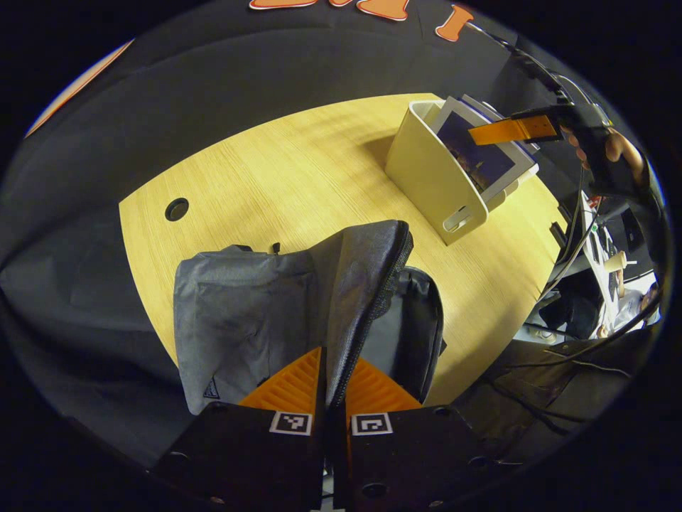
**Question:** Tell me which of the grey schoolbag @ (251, 313) and the white bookshelf @ (432, 178) sits nearer to the lens. Answer in a sentence.
**Answer:** The nearer to the camera, of the grey schoolbag @ (251, 313) and the white bookshelf @ (432, 178), is the grey schoolbag.

**Question:** Any idea how far the table @ (273, 178) is from the grey schoolbag @ (251, 313)? Answer in inches. Answer in a sentence.
**Answer:** Going straight from the table @ (273, 178) to the grey schoolbag @ (251, 313) covers 11.5in.

**Question:** How do pixel (465, 378) and pixel (499, 265) compare, which is closer to the camera? Answer in a sentence.
**Answer:** Of pixel (465, 378) and pixel (499, 265), nearest the camera position is pixel (465, 378).

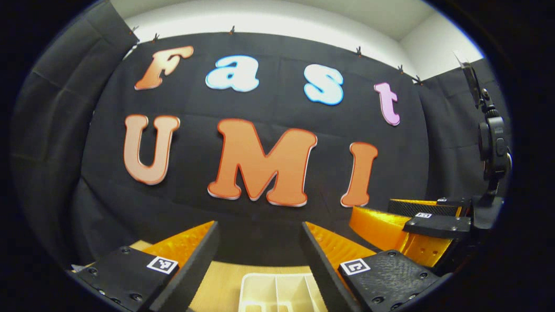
**Question:** Any idea how far pixel (141, 184) is from pixel (291, 144)? Answer in inches. Tell me briefly.
**Answer:** Going straight from pixel (141, 184) to pixel (291, 144) covers 25.0in.

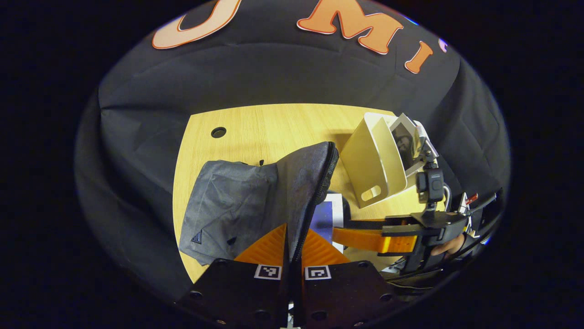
**Question:** Any idea how far the grey fabric schoolbag @ (237, 205) is from pixel (372, 166)? Answer in inches. Answer in a sentence.
**Answer:** Going straight from the grey fabric schoolbag @ (237, 205) to pixel (372, 166) covers 14.1in.

